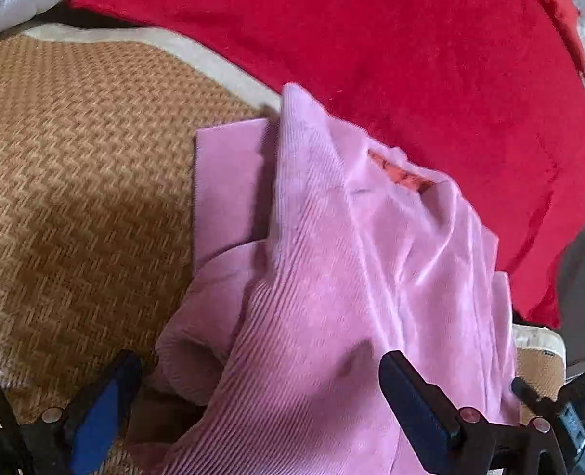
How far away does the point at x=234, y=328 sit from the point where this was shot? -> 0.103 metres
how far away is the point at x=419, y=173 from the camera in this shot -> 0.255 metres
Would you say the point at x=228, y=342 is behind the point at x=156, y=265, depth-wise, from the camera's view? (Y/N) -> N
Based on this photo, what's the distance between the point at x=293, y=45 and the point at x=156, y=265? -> 0.281 metres
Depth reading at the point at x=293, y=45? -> 0.279 metres
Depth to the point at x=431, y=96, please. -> 0.331 metres
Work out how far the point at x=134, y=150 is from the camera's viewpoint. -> 0.147 metres
